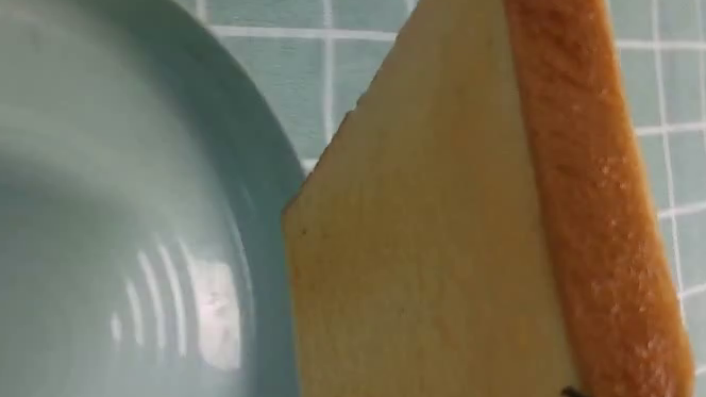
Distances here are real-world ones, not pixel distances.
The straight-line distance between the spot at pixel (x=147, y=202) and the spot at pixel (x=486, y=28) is 0.14 m.
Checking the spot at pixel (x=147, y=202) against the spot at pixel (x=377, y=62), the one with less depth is the spot at pixel (x=147, y=202).
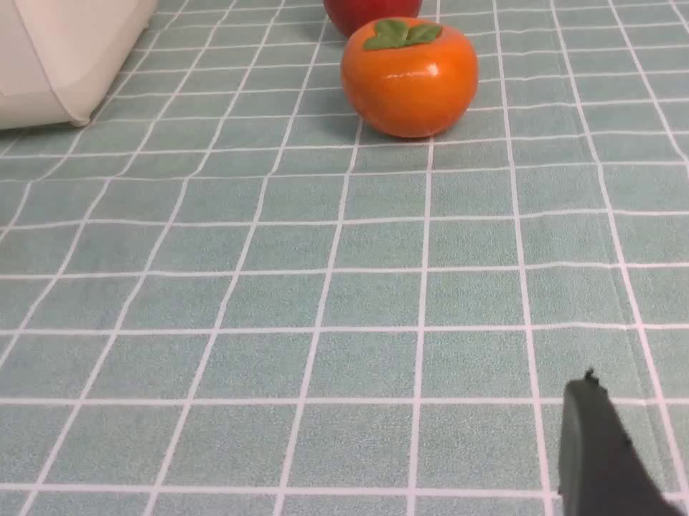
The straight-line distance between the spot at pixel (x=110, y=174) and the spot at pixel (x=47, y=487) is 0.22 m.
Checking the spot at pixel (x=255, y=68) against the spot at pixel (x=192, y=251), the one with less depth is the spot at pixel (x=192, y=251).
